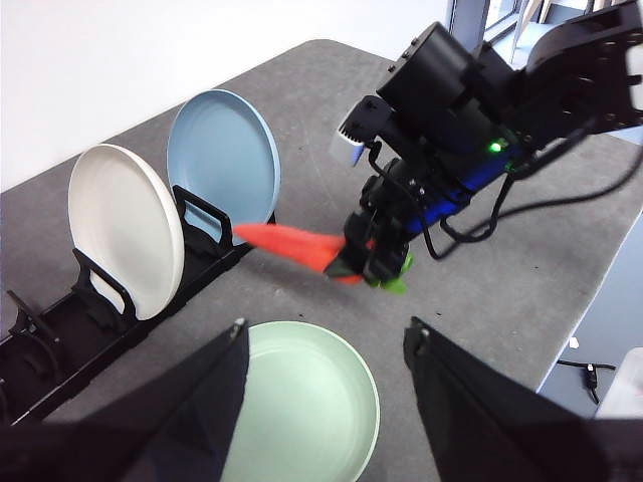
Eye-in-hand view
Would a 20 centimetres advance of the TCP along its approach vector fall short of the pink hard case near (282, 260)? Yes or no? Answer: I can't spot any pink hard case.
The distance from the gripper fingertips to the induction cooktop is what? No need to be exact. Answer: I don't see the induction cooktop anywhere in the frame.
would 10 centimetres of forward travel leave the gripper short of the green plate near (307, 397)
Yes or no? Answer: Yes.
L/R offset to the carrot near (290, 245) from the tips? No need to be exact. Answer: I'd say 4 centimetres to the left.
